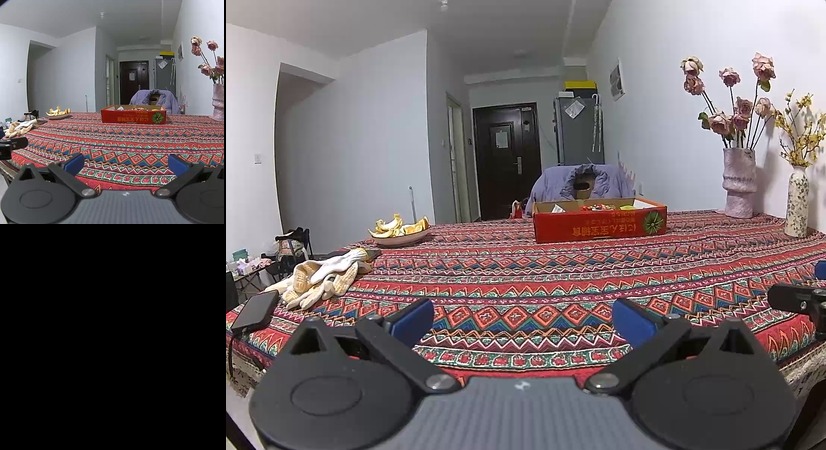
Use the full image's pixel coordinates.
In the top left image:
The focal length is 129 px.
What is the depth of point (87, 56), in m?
2.785
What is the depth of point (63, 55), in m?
2.890
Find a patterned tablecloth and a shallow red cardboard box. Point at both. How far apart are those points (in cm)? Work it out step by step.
Patterned tablecloth: pixel (143, 137), depth ≈ 44.7 cm
Shallow red cardboard box: pixel (133, 116), depth ≈ 62.2 cm
Difference across the image ≈ 8.8 cm
Depth difference = 62.2 − 44.7 = 17.5 cm
Straight-line distance = √(difference across the image² + depth difference²) = √(8.8² + 17.5²) = 19.6 cm
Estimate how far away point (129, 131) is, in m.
0.519
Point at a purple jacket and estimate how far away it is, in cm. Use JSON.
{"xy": [168, 101], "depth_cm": 140.5}
